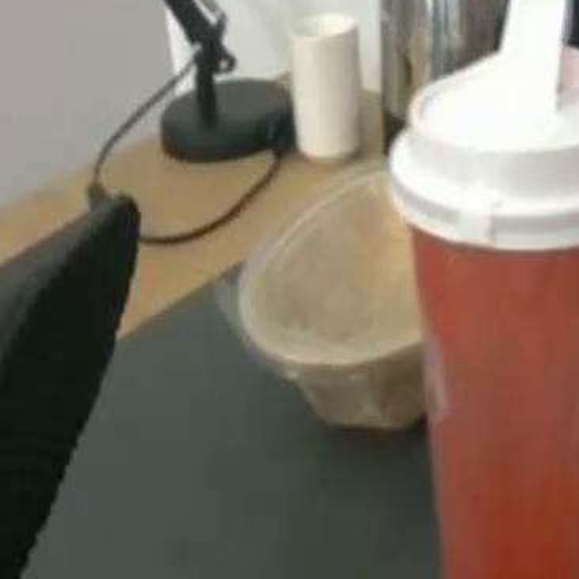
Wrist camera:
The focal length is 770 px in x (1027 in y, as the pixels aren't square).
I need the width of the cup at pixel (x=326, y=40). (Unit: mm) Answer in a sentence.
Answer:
To grasp the cup at pixel (x=326, y=40), the gripper must open about 68mm.
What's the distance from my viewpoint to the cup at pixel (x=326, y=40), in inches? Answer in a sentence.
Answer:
The z-distance from the camera to the cup at pixel (x=326, y=40) is 28.6in.
